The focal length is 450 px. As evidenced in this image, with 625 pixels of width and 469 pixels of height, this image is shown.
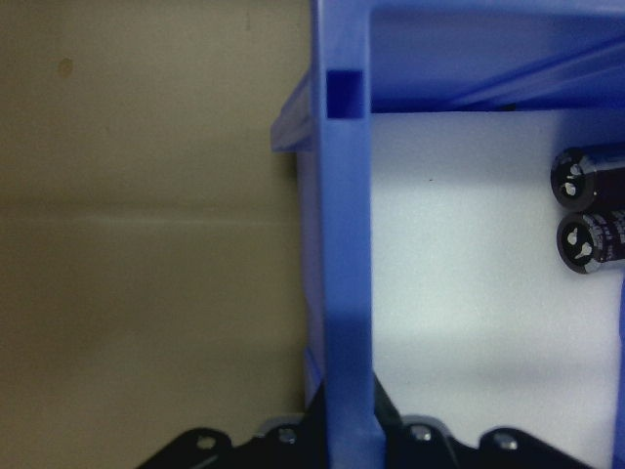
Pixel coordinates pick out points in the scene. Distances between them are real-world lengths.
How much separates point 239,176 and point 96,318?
0.115 m

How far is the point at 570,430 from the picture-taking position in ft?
0.831

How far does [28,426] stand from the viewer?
0.261 meters

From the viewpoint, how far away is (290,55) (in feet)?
0.809

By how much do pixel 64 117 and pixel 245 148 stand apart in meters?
0.097

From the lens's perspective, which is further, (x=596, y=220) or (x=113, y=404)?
(x=113, y=404)

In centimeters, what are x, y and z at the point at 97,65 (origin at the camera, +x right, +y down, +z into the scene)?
(-11.6, -8.9, 23.9)

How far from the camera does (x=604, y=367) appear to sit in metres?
0.251

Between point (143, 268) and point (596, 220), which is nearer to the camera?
point (596, 220)

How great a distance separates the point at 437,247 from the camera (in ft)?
0.784

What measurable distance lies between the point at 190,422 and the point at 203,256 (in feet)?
0.332

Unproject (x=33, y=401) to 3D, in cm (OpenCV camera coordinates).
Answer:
(-16.3, 9.6, 25.9)

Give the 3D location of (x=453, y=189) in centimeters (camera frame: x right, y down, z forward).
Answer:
(7.2, -2.3, 23.6)

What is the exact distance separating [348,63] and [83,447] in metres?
0.274

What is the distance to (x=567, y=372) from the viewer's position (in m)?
0.250

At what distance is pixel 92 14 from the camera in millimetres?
236

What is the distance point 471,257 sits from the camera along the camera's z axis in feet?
0.791

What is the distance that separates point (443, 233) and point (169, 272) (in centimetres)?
15.3

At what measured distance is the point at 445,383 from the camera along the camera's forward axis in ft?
0.790

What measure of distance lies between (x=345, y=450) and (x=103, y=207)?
198 mm
